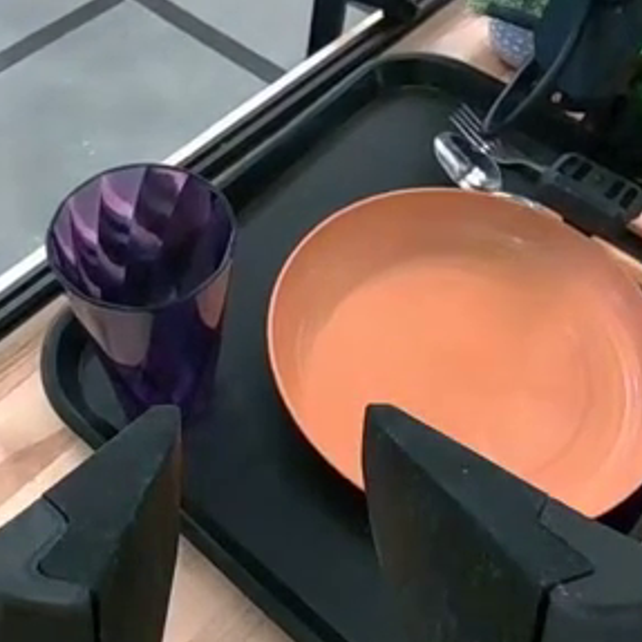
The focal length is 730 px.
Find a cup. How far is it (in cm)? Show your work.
Pixel: (144, 222)
Endpoints: (61, 280), (225, 303)
Size in the image = sqrt((225 - 61)**2 + (303 - 280)**2) = 166 px
True size ~ 8.0 cm
Depth = focal length * true size / size in the image = 730 * 8.0 / 166 = 35.2 cm
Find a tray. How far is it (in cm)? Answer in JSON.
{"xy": [278, 522], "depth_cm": 43.2}
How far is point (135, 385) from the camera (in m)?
0.409
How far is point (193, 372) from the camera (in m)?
0.410
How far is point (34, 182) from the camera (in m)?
1.832
